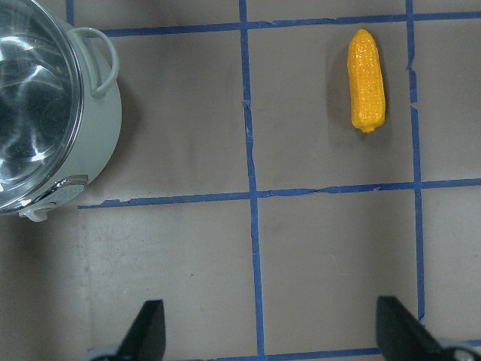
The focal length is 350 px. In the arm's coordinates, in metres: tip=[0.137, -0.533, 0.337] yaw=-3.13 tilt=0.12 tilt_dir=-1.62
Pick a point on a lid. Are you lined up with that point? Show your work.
Lid: at (40, 86)
Where the gripper would land: (250, 227)
Error right in the image ≈ -0.242 m
Error up in the image ≈ 0.178 m
Image right, in the arm's axes = (cos(yaw), sin(yaw)) = (cos(-3.13), sin(-3.13)) = (-1.000, -0.012)
Image up, in the arm's axes = (-sin(yaw), cos(yaw)) = (0.012, -1.000)
Move = error right * image right + error up * image up = -0.242 * (-1.000, -0.012) + 0.178 * (0.012, -1.000) = (0.244, -0.175) m
Target = tip + move = (0.137, -0.533) + (0.244, -0.175) = (0.381, -0.708) m
Length of the move = sqrt(0.244^2 + (-0.175)^2) = 0.300 m
Lined up (within 0.02 m)? 0.300 >= 0.02, so no
